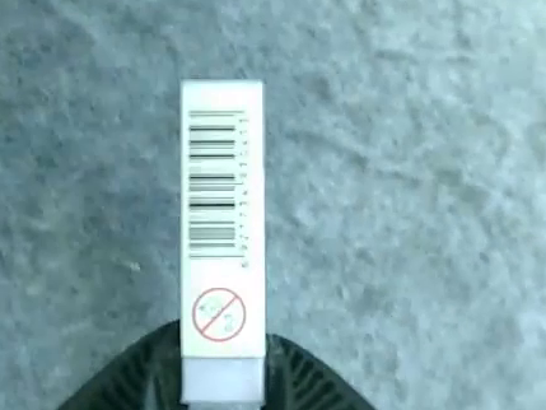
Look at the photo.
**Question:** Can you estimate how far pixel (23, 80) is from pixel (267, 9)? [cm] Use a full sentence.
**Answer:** Measured point to point, pixel (267, 9) and pixel (23, 80) are 6.6 cm apart.

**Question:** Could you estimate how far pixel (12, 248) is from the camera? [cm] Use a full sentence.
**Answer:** Pixel (12, 248) has a depth from the camera of 14.8 cm.

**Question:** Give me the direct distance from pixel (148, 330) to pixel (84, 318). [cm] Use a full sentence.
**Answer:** As the crow flies, pixel (148, 330) to pixel (84, 318) is 1.7 cm.

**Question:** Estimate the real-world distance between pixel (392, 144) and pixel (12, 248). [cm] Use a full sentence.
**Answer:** In the real scene, pixel (392, 144) and pixel (12, 248) are separated by 10.5 cm, point to point.

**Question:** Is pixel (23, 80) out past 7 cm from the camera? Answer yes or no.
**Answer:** Yes.

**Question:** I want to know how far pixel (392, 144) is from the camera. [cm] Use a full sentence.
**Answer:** The z-distance from the camera to pixel (392, 144) is 16.0 cm.

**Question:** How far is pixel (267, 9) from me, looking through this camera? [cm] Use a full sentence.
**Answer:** Pixel (267, 9) sits 15.6 cm from the camera.

